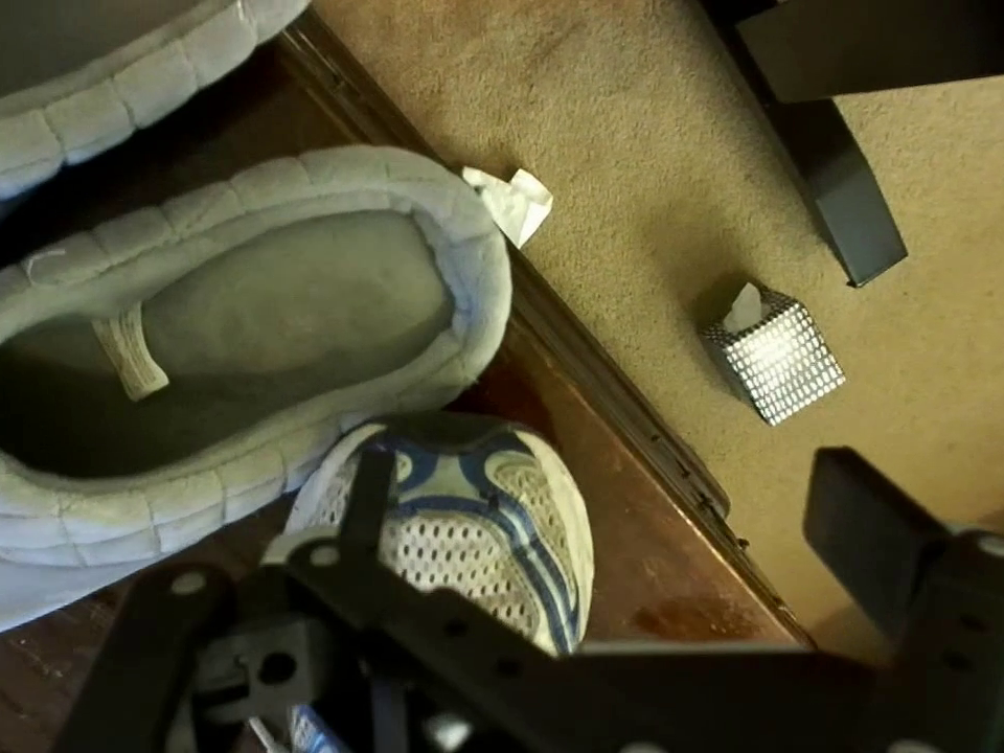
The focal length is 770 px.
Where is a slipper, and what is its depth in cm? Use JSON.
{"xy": [130, 390], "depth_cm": 23.3}
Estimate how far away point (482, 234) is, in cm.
21.9
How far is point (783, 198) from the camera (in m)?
0.992
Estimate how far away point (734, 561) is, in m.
0.298
